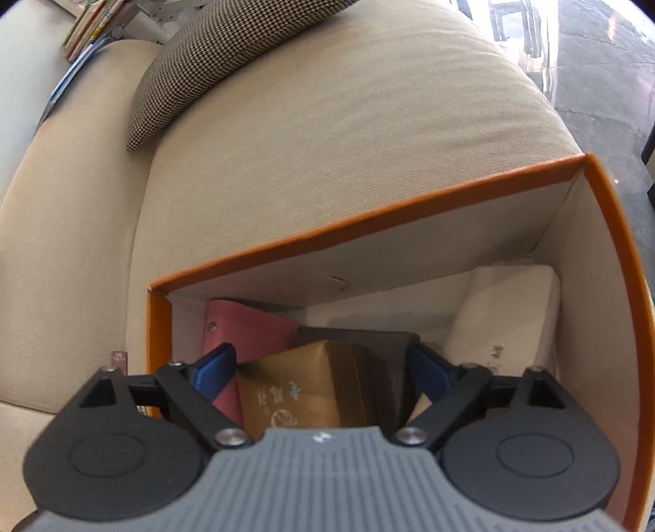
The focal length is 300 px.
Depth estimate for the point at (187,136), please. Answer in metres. 0.435 m.
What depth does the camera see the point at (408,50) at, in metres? Roughly 0.278 m.
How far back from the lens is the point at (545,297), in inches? It's roughly 4.7 in from the lens.
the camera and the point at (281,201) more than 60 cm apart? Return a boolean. false
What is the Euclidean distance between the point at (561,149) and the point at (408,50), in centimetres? approx 20.9 cm
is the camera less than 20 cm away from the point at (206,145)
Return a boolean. false
